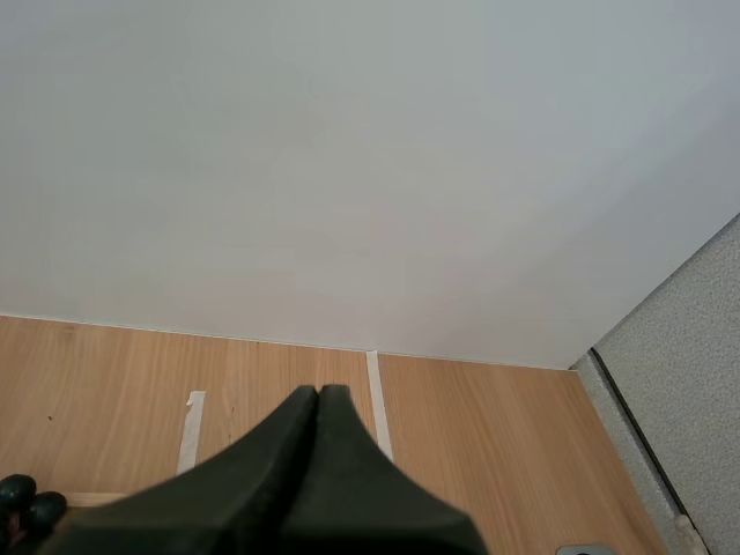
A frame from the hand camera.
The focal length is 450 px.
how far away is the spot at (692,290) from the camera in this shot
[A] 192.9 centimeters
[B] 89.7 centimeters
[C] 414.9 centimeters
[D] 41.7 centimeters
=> [D]
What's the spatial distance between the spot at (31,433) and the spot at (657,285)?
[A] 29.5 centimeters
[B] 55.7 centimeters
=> [B]
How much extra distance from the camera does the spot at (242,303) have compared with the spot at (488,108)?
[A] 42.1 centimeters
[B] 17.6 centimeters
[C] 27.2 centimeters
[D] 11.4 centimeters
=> [D]
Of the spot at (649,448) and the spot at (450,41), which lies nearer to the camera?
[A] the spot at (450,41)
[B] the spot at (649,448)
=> [A]
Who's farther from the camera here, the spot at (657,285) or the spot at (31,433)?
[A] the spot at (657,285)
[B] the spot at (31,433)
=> [A]
